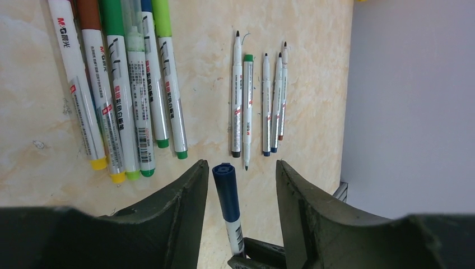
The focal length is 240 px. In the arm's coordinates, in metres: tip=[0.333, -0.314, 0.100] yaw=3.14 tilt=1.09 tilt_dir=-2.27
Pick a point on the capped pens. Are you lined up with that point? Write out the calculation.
Capped pens: at (126, 91)
Spot straight below the gripper: (161, 149)
Error right in the picture ≈ -0.033 m
Error up in the picture ≈ 0.046 m
Picture right, in the arm's axes = (cos(yaw), sin(yaw)) = (cos(3.14), sin(3.14)) = (-1.000, 0.002)
Picture up, in the arm's axes = (-sin(yaw), cos(yaw)) = (-0.002, -1.000)
Move = error right · picture right + error up · picture up = -0.033 · (-1.000, 0.002) + 0.046 · (-0.002, -1.000) = (0.033, -0.046) m
Target = tip + move = (0.333, -0.314) + (0.033, -0.046) = (0.366, -0.360) m
Length of the move = √(0.033² + (-0.046)²) = 0.057 m
Lined up (within 0.02 m)? 0.057 ≥ 0.02, so no
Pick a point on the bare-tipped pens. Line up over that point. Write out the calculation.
Bare-tipped pens: at (263, 101)
Spot straight below the gripper: (161, 149)
Error right in the picture ≈ 0.146 m
Error up in the picture ≈ 0.041 m
Picture right, in the arm's axes = (cos(yaw), sin(yaw)) = (cos(3.14), sin(3.14)) = (-1.000, 0.002)
Picture up, in the arm's axes = (-sin(yaw), cos(yaw)) = (-0.002, -1.000)
Move = error right · picture right + error up · picture up = 0.146 · (-1.000, 0.002) + 0.041 · (-0.002, -1.000) = (-0.146, -0.041) m
Target = tip + move = (0.333, -0.314) + (-0.146, -0.041) = (0.187, -0.355) m
Length of the move = √((-0.146)² + (-0.041)²) = 0.152 m
Lined up already (within 0.02 m)? 0.152 ≥ 0.02, so no
